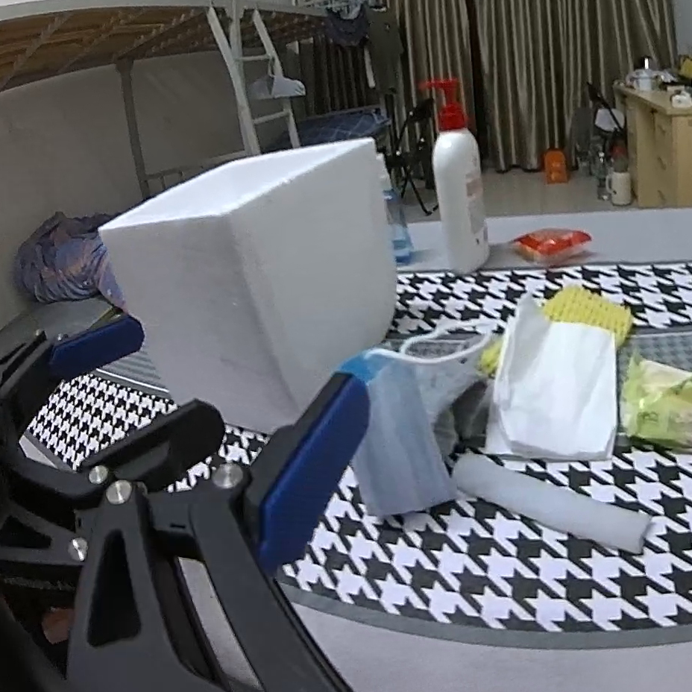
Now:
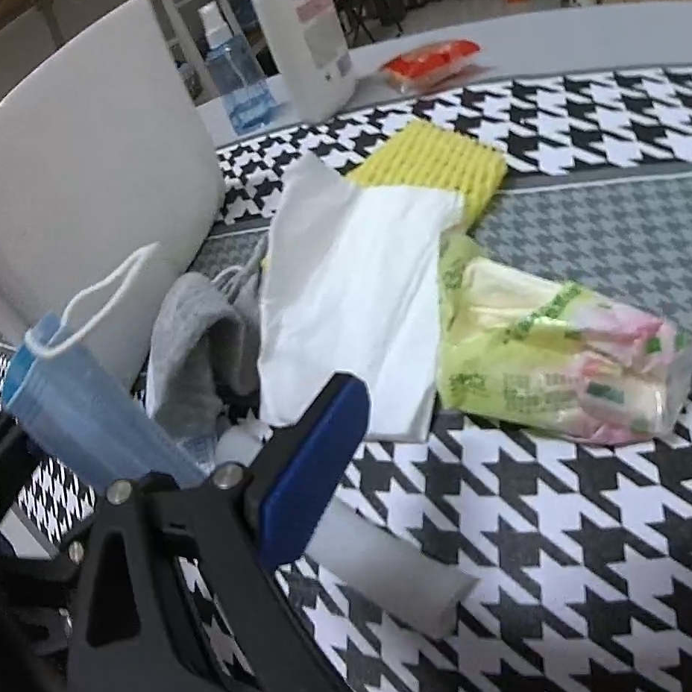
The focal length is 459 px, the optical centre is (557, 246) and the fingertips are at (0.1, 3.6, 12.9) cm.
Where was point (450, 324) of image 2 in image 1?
[632, 391]
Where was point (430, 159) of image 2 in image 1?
[588, 309]
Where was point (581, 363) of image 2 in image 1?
out of view
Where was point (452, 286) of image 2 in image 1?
[635, 371]
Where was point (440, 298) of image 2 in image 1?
[627, 378]
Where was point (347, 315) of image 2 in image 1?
[557, 390]
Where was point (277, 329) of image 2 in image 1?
[512, 394]
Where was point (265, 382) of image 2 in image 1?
[504, 422]
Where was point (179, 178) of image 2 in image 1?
[386, 289]
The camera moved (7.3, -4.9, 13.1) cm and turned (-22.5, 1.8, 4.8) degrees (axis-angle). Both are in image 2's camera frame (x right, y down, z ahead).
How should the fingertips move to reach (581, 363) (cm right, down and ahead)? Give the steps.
Same point in image 1: out of view, so can't triangulate
Depth by eye ≈ 12.6 cm
Right of the camera = (x - centre x) · depth / focal length = (581 - 557) · 12.6 / 459 = 0.7 cm
Down from the camera = (y - centre y) · depth / focal length = (363 - 246) · 12.6 / 459 = 3.2 cm
From the fingertips = (right, down, depth) - fingertips = (0.7, 3.2, 12.6) - (0.1, 3.6, 12.9) = (0.6, -0.4, -0.3) cm
If I closed now, would that point be between the fingertips? yes
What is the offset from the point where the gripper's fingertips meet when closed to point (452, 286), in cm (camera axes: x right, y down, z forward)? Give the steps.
Same point in image 1: (635, 371)
Lens distortion: small
Without the rotation = (635, 371) rotated by (22.5, -1.8, -4.8) degrees = (621, 181)
Parallax in x = 621 - 452 = 169 px
Pixels from centre = 621 - 557 = 64 px
Depth = (focal length · move right - pixels from centre · move ahead) / parallax = (459 · 7.3 - 64 · 13.1) / 169 = (3350.7 - 838.4) / 169 = 2512.3 / 169 = 14.9 cm
Right of the camera = (x - centre x) · depth / focal length = (452 - 557) · 14.9 / 459 = -3.4 cm
Down from the camera = (y - centre y) · depth / focal length = (286 - 246) · 14.9 / 459 = 1.3 cm
From the fingertips = (right, down, depth) - fingertips = (-3.4, 1.3, 14.9) - (0.1, 3.6, 12.9) = (-3.5, -2.3, 2.0) cm
If I closed now, would that point be between the fingertips? no
